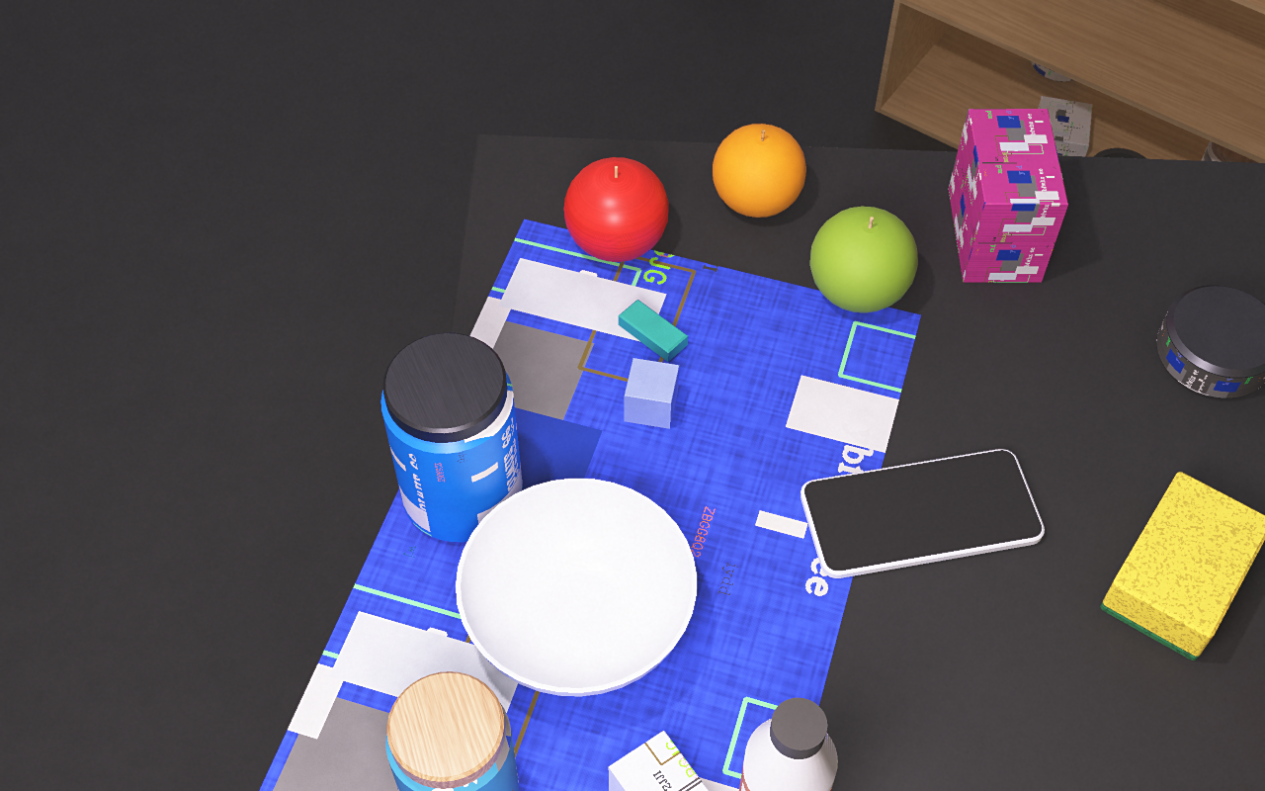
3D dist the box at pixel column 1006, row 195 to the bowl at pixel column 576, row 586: 424 mm
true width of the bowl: 156 mm
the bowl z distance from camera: 1064 mm
